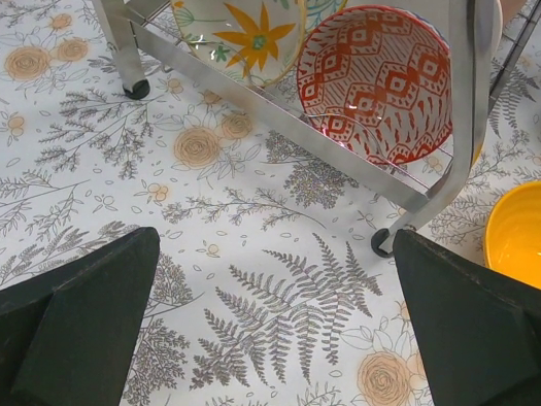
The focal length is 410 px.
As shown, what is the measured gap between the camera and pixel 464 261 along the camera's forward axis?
108mm

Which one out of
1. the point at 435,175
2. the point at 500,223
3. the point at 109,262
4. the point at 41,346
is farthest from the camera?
the point at 435,175

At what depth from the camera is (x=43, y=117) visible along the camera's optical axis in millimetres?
352

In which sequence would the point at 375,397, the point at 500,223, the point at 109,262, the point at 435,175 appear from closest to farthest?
the point at 109,262
the point at 375,397
the point at 500,223
the point at 435,175

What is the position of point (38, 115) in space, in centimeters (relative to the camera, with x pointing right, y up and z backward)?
(-20.3, 7.6, -35.3)

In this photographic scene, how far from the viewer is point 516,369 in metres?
0.07

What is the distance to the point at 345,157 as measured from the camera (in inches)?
11.02

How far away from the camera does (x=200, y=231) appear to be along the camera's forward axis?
1.065ft

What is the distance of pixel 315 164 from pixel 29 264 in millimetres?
240

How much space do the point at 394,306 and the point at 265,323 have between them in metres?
0.10

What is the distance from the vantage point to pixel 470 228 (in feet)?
1.12

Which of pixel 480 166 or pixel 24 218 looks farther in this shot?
pixel 480 166

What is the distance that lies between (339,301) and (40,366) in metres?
0.26

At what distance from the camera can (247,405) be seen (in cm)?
28.1

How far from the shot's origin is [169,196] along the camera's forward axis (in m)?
0.33

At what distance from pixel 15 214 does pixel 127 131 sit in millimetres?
109

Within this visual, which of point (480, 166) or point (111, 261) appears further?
point (480, 166)

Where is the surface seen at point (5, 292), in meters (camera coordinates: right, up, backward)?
(-0.058, -0.019, -0.089)

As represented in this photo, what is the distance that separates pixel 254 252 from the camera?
32.1cm

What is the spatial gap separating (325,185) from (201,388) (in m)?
0.18

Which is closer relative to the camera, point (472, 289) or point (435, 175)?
point (472, 289)

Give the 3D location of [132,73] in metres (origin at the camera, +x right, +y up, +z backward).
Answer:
(-0.118, 0.111, -0.343)

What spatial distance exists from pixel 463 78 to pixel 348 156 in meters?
0.12
